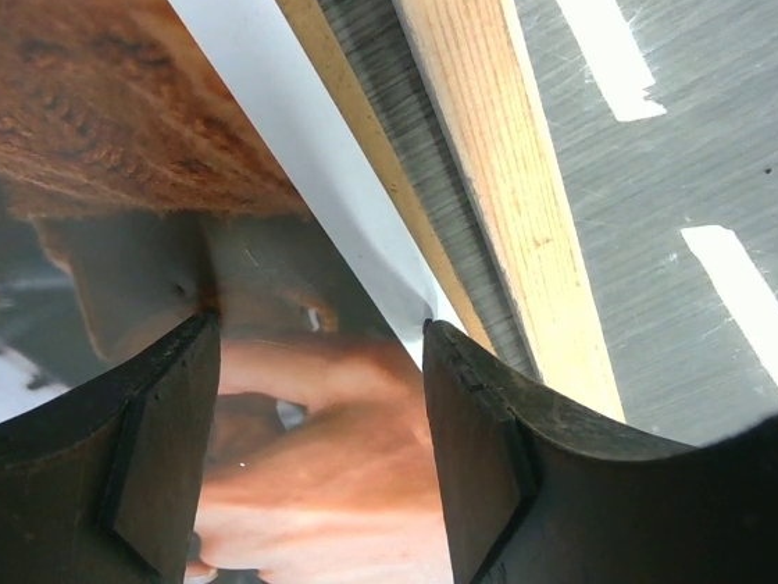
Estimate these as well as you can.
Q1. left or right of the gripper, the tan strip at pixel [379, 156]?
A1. right

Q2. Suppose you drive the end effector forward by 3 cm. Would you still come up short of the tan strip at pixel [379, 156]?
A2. no

